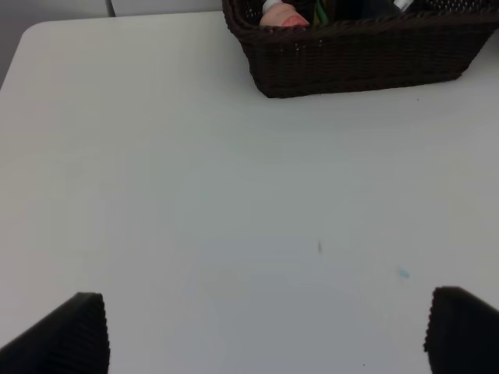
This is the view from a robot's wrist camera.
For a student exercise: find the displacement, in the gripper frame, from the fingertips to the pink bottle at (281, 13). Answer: You'd move 2.7 cm right, 5.0 cm up and 42.0 cm forward.
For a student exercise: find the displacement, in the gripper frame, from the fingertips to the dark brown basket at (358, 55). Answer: You'd move 10.1 cm right, 1.4 cm up and 37.5 cm forward.
